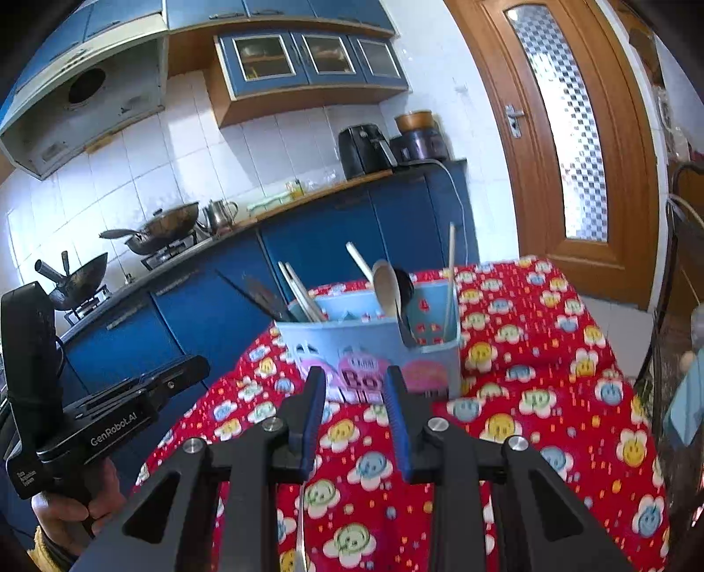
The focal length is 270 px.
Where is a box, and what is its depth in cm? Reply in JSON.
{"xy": [357, 342], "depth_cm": 25.4}
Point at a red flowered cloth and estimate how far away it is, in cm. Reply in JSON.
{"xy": [544, 378], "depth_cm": 23.9}
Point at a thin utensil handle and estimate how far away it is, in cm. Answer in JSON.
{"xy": [353, 251], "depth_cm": 30.3}
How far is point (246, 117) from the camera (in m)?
1.021
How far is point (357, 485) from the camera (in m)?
0.200
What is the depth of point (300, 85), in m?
0.893
